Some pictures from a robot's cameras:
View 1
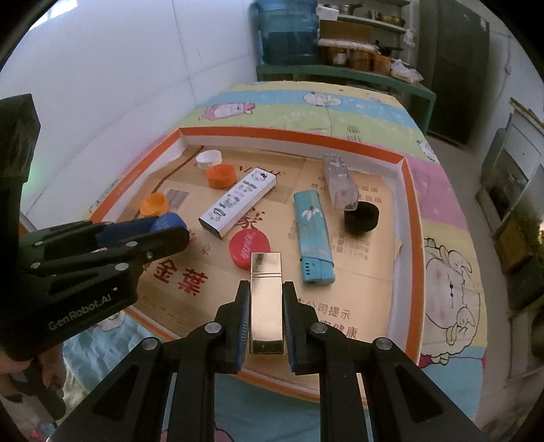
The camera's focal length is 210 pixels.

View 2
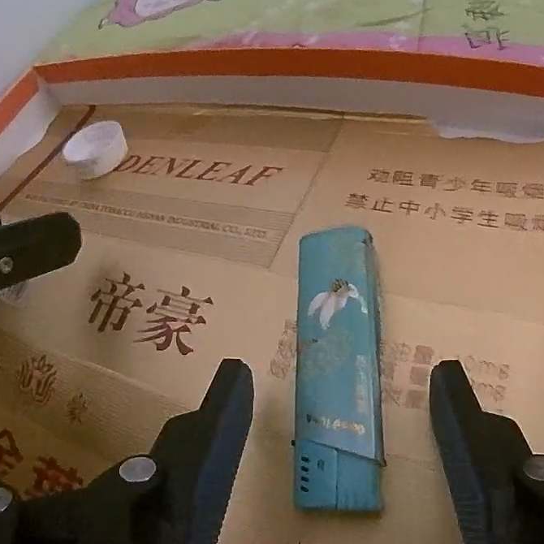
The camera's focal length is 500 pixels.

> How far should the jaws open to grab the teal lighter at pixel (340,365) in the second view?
About 23 millimeters.
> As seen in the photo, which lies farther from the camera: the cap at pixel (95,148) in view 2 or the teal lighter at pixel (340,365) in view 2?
Probably the cap.
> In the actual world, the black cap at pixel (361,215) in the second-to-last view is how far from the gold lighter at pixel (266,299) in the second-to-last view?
They're about 101 millimeters apart.
